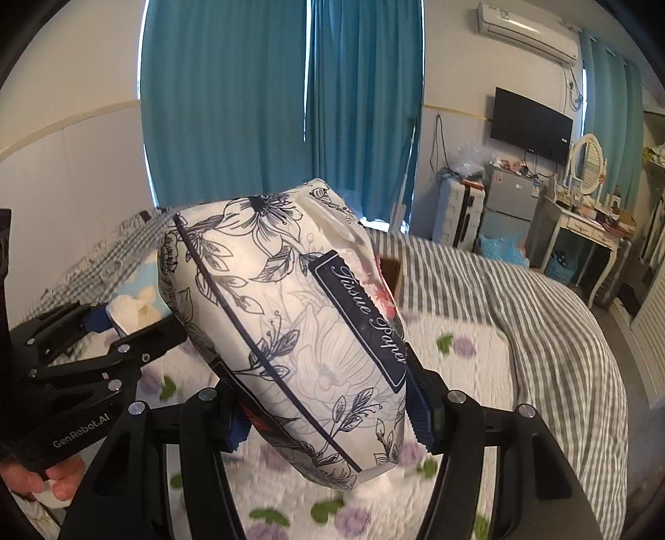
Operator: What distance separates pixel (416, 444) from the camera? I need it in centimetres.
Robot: 26.3 centimetres or so.
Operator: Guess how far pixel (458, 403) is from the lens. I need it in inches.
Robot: Roughly 2.8 inches.
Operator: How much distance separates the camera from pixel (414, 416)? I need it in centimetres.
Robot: Close to 8.2 centimetres.
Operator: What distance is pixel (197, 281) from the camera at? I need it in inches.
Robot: Depth: 2.5 inches.
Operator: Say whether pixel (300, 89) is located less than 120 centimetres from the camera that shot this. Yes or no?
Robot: No
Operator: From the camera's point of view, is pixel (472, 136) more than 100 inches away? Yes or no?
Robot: No
